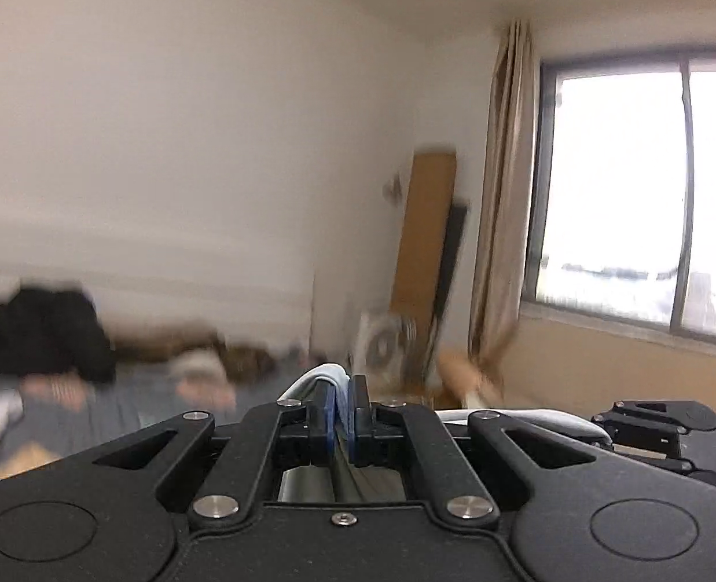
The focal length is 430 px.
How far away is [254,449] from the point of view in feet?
0.26

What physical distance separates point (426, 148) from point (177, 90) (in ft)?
4.74

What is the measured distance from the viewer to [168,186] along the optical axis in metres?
1.75

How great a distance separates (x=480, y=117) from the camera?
2213 mm

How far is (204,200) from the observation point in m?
1.86

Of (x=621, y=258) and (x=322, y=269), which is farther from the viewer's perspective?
(x=322, y=269)

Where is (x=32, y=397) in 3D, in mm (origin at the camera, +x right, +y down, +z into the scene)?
(-989, 338, 1011)

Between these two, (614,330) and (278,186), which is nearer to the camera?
(614,330)

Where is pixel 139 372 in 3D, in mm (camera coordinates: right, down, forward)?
(-810, 308, 1442)

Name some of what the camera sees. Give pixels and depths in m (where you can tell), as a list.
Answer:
- pale blue shirt (324, 376)
- grey quilt (61, 446): 0.842 m
- window (680, 208)
- black garment (20, 341): 1.124 m

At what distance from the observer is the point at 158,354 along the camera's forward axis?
150.9cm

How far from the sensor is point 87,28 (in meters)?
1.37

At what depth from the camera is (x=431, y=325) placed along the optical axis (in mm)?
2346

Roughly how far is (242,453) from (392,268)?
2536 millimetres

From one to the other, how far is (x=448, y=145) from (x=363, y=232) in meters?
0.71

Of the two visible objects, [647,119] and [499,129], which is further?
[499,129]

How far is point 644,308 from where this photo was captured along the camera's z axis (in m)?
1.59

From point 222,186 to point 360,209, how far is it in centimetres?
81.7
